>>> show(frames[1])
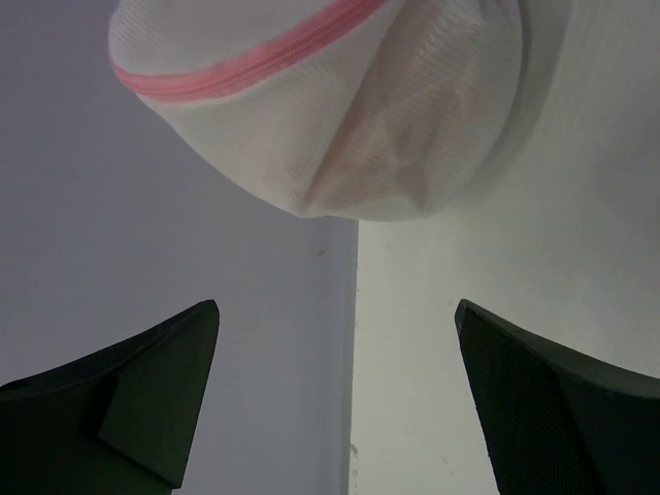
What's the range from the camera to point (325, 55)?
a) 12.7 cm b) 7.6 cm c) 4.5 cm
a
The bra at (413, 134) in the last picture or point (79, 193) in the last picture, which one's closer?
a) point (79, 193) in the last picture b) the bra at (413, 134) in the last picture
b
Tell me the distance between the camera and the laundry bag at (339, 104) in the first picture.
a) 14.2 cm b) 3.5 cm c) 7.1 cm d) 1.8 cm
a
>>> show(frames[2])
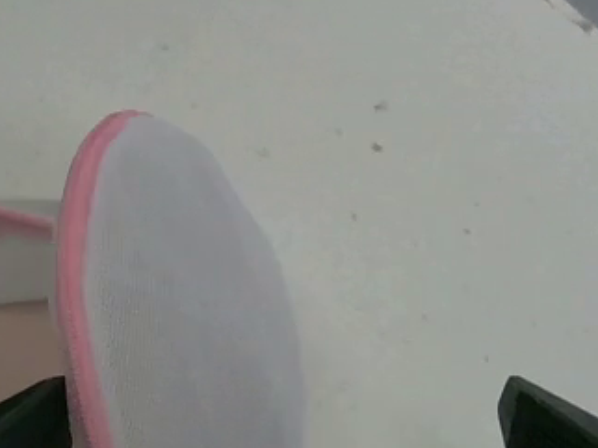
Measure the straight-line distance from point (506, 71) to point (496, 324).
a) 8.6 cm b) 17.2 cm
b
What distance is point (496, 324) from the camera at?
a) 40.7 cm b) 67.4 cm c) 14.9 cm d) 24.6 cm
a
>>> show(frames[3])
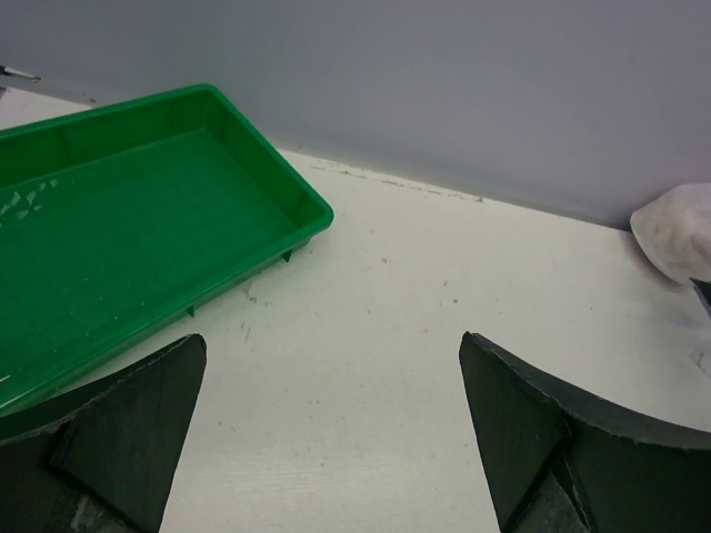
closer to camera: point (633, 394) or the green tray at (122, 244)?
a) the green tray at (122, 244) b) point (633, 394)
a
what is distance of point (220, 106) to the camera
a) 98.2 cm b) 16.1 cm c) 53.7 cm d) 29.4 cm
c
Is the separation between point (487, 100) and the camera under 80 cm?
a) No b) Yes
b
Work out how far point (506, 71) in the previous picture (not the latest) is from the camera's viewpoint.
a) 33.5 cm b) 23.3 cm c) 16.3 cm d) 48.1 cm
d
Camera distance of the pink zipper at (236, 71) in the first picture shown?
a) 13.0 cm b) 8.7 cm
a
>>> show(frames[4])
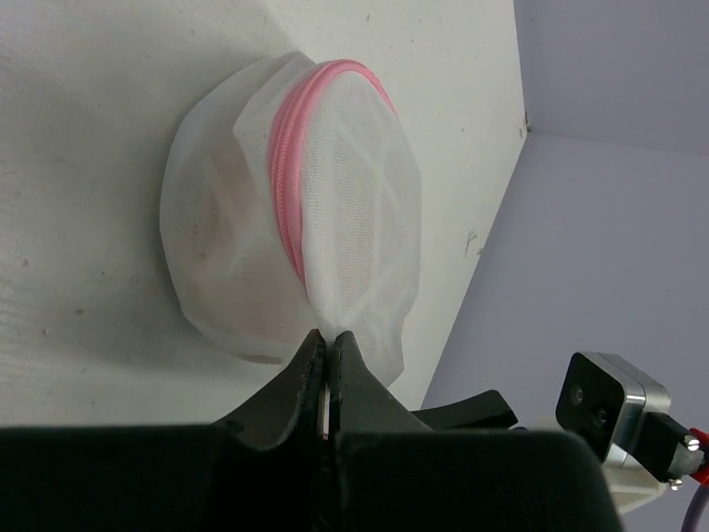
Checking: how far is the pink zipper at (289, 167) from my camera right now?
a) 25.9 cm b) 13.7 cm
b
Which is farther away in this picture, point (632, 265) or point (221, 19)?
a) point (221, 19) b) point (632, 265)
b
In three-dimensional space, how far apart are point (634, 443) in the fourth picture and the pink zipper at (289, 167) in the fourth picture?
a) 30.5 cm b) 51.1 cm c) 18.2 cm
c
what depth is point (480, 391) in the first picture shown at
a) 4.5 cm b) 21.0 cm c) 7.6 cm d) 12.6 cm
d
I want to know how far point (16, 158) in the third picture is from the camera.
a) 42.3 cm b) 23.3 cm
a
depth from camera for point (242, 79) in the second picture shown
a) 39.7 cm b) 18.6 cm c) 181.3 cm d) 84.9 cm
a
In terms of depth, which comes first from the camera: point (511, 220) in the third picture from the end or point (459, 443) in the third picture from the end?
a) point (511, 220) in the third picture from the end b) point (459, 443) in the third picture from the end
b
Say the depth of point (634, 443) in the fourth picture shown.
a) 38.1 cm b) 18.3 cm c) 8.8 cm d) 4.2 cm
b
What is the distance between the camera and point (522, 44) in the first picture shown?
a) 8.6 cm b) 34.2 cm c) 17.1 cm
c
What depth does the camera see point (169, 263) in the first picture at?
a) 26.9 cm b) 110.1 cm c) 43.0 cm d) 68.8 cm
a
